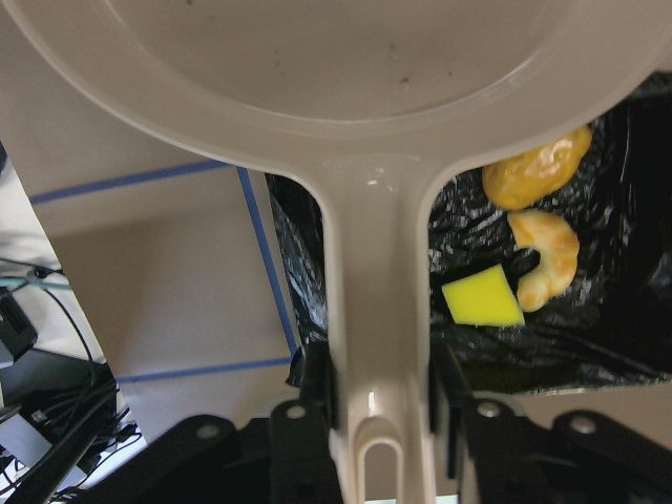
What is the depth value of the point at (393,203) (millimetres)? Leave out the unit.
149
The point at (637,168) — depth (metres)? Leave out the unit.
0.396
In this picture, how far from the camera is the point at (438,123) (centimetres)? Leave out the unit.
18.7
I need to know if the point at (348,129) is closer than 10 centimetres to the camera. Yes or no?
No.
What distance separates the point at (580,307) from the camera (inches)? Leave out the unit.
16.9
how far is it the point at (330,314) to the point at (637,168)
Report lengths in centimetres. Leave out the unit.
35.8
